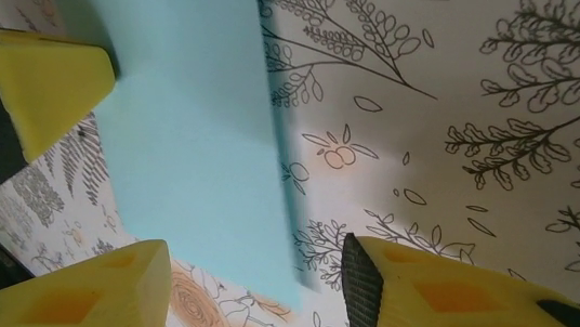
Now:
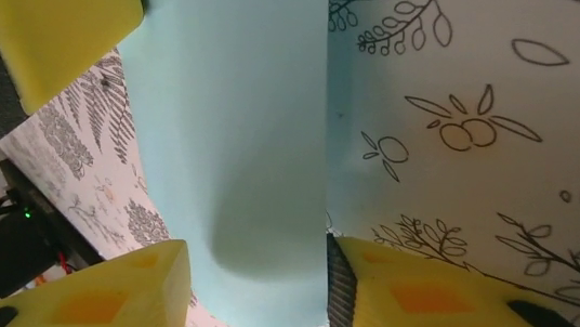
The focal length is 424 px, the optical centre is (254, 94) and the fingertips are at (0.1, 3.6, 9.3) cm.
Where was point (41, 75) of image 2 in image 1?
[41, 132]
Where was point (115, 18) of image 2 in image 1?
[96, 85]
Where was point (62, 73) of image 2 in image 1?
[56, 129]
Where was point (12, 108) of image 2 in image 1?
[16, 158]
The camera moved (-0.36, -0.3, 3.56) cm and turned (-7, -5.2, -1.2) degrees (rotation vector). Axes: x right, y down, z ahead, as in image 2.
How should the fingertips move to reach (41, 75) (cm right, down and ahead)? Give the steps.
Match in image 1: (41, 132)
Lens distortion: small
Corrected for the turn = (41, 132) rotated by (7, 5.2, 1.2) degrees = (88, 76)
Parallax in x = 88 − 41 = 47 px
Pixels from centre = 88 − 254 = -166 px
Depth = (focal length × move right − pixels from centre × move ahead) / parallax = (424 × (-0.36) − (-166) × 3.56) / 47 = (-152.64 − (-590.96)) / 47 = 438.32 / 47 = 9.3 cm
Right of the camera = (x − centre x) × depth / focal length = (41 − 254) × 9.3 / 424 = -4.7 cm
Down from the camera = (y − centre y) × depth / focal length = (75 − 94) × 9.3 / 424 = -0.4 cm
Offset = (right, down, depth) − fingertips = (-4.7, -0.4, 9.3) − (0.1, 3.6, 9.3) = (-4.8, -4.0, 0.0) cm
If I closed now, would that point be between the fingertips? no
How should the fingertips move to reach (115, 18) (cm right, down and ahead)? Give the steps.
Match in image 1: (96, 85)
Lens distortion: small
Corrected for the turn = (96, 85) rotated by (7, 5.2, 1.2) degrees = (138, 31)
Parallax in x = 138 − 115 = 23 px
Pixels from centre = 138 − 254 = -116 px
Depth = (focal length × move right − pixels from centre × move ahead) / parallax = (424 × (-0.36) − (-116) × 3.56) / 23 = (-152.64 − (-412.96)) / 23 = 260.32 / 23 = 11.3 cm
Right of the camera = (x − centre x) × depth / focal length = (115 − 254) × 11.3 / 424 = -3.7 cm
Down from the camera = (y − centre y) × depth / focal length = (18 − 94) × 11.3 / 424 = -2.0 cm
Offset = (right, down, depth) − fingertips = (-3.7, -2.0, 11.3) − (0.1, 3.6, 9.3) = (-3.8, -5.6, 2.0) cm
If I closed now, would that point be between the fingertips? no
